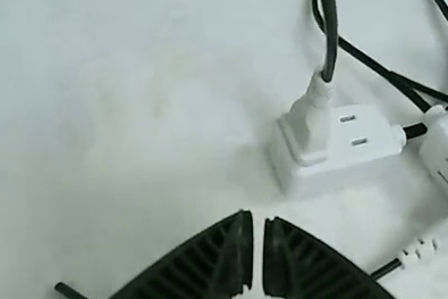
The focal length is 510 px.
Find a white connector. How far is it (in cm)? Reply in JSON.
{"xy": [327, 148], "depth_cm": 19.4}
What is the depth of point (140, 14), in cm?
24.9
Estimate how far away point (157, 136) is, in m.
0.212
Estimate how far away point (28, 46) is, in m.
0.228
